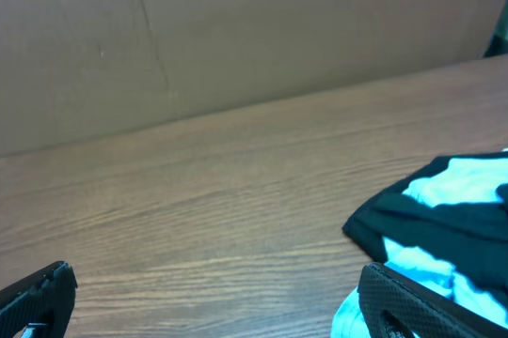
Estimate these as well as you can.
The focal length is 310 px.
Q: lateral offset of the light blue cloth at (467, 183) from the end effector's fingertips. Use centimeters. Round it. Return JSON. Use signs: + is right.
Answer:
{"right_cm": 28}
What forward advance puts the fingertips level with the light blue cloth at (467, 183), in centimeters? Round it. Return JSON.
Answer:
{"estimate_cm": 23}
